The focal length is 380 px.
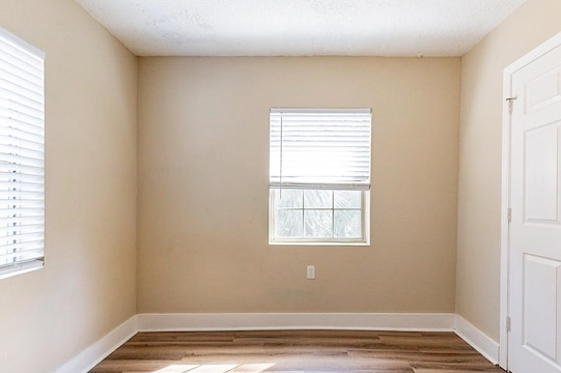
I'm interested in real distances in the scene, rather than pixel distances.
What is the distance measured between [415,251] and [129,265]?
2537 millimetres

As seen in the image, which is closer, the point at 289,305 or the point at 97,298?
the point at 97,298

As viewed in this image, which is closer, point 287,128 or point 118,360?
point 118,360

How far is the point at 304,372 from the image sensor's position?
2.54m

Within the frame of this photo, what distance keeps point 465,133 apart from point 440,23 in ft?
3.29

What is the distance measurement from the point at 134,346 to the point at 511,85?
344cm

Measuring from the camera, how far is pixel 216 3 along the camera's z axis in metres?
2.51

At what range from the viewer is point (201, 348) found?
298 centimetres

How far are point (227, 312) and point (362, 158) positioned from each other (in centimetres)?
186

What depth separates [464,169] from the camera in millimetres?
3261

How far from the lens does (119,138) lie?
3.14m

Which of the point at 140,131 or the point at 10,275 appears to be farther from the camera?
the point at 140,131

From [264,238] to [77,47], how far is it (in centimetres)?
204

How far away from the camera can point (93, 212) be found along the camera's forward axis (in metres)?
2.72

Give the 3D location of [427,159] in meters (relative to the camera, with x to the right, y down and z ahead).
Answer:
(1.33, -0.25, 3.37)

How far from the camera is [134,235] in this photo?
134 inches

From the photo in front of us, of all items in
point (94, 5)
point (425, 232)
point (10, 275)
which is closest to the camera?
point (10, 275)

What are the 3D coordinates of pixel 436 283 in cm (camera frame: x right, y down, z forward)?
(141, 88, 336)

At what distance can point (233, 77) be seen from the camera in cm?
343

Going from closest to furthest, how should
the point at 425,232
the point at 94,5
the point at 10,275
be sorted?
the point at 10,275 < the point at 94,5 < the point at 425,232

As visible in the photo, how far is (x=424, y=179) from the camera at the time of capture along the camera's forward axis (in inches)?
133

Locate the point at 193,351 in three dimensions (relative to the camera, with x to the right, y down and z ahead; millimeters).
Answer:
(-672, 1281, 2920)

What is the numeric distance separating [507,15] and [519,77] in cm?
48
